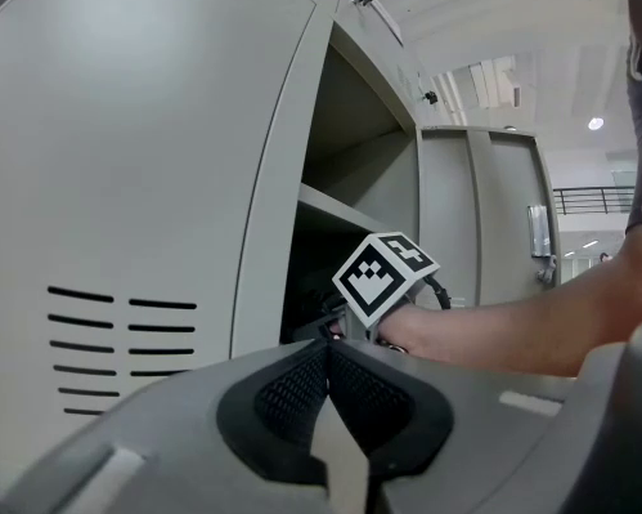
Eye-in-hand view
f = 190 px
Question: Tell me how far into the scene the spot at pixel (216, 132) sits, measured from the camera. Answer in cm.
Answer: 8.0cm

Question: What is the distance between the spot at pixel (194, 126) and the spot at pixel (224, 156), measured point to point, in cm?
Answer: 2.1cm

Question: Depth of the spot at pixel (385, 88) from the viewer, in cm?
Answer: 23.6cm

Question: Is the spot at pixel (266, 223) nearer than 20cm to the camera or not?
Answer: yes

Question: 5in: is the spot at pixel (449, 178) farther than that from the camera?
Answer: yes

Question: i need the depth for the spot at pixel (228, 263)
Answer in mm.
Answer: 90mm

